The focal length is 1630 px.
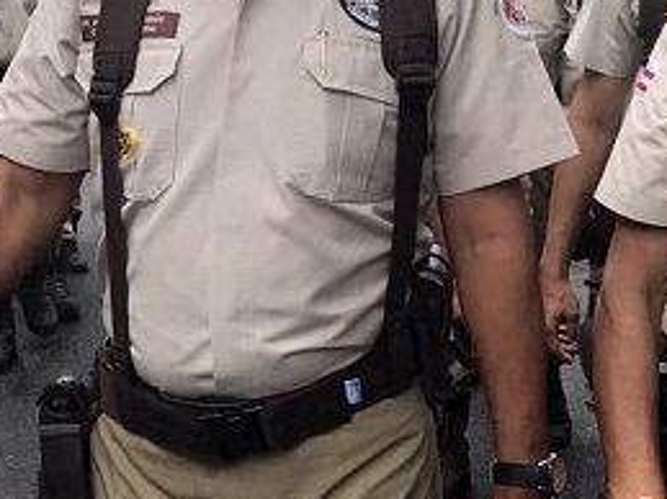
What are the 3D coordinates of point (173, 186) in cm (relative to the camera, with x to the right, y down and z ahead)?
(-23, -9, 231)

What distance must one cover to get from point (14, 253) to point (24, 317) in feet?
15.5

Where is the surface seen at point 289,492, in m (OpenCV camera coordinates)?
(-0.06, 0.35, 2.36)

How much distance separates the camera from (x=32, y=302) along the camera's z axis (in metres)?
7.07

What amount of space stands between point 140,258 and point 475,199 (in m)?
0.49

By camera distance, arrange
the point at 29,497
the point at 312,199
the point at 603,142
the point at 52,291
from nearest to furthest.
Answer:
the point at 312,199
the point at 603,142
the point at 29,497
the point at 52,291

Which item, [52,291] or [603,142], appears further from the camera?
[52,291]

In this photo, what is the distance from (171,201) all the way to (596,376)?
727 millimetres

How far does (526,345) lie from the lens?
7.78 ft

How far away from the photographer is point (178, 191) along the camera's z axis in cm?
231

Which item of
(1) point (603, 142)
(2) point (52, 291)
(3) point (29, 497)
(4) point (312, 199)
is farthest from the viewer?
(2) point (52, 291)

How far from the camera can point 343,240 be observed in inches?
91.4

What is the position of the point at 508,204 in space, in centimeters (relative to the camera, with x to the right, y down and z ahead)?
(25, -7, 239)

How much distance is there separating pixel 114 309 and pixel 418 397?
0.47m

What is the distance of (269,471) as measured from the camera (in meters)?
2.35

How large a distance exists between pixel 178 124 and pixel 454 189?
1.36 ft

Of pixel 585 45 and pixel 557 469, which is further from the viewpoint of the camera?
pixel 585 45

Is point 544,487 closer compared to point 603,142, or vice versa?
point 544,487

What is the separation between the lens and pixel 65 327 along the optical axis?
7284mm

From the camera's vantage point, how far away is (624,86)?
13.2 feet

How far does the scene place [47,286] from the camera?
7343mm

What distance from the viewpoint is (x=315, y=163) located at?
2.28 m

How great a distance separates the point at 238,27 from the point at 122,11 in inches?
7.0
